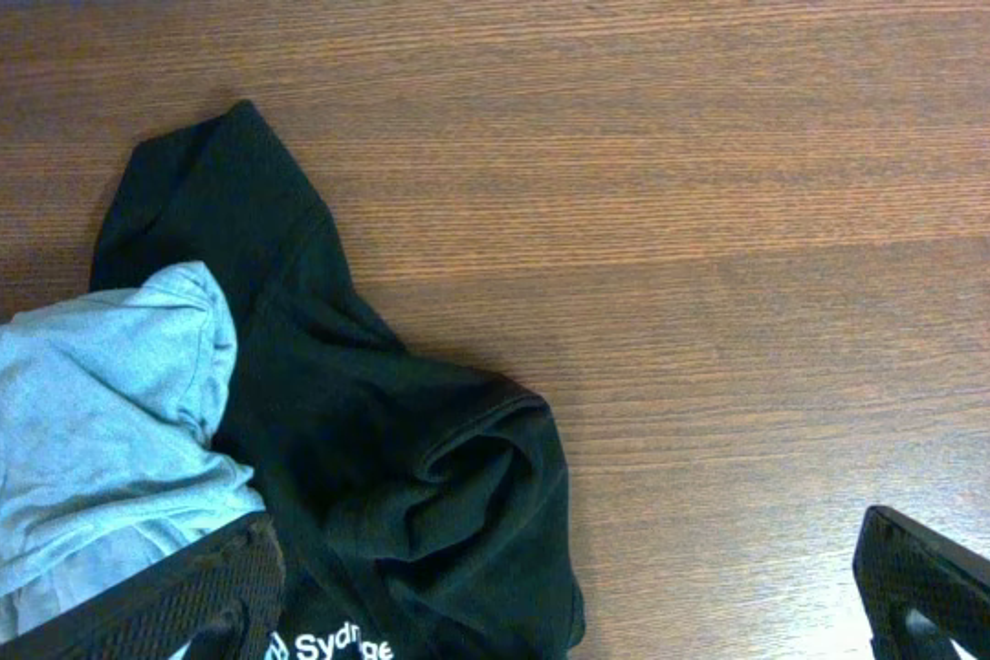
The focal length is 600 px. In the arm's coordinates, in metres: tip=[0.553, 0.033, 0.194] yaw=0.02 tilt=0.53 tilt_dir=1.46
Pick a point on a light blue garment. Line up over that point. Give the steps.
Light blue garment: at (114, 488)
Going straight down, the gripper lands at: (542, 433)
Offset right in the picture ≈ -0.171 m
Offset up in the picture ≈ -0.021 m
Picture right, in the arm's axes = (cos(yaw), sin(yaw)) = (cos(0.02), sin(0.02)) = (1.000, 0.020)
Picture up, in the arm's axes = (-sin(yaw), cos(yaw)) = (-0.020, 1.000)
Move = offset right × picture right + offset up × picture up = -0.171 × (1.000, 0.020) + (-0.021) × (-0.020, 1.000) = (-0.171, -0.024) m
New position = tip + move = (0.553, 0.033) + (-0.171, -0.024) = (0.382, 0.009) m
Distance to move = √((-0.171)² + (-0.024)²) = 0.173 m
Lined up before the move (within 0.02 m)? 0.173 ≥ 0.02, so no
